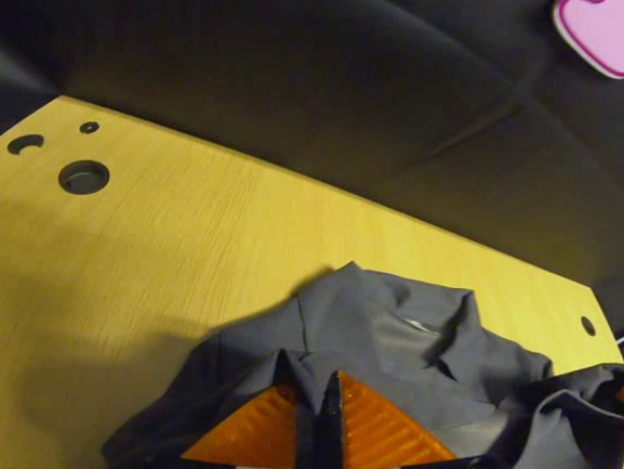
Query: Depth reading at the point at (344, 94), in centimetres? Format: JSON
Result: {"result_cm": 31}
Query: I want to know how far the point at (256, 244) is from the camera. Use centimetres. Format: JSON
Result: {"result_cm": 33}
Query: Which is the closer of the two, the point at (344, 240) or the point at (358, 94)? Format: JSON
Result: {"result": "point at (358, 94)"}
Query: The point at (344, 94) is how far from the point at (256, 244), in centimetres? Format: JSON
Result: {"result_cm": 18}
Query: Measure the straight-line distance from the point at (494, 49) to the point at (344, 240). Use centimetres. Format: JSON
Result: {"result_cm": 27}
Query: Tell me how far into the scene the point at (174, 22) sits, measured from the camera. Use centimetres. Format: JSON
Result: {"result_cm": 24}
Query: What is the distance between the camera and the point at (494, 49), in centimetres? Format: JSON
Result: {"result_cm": 23}
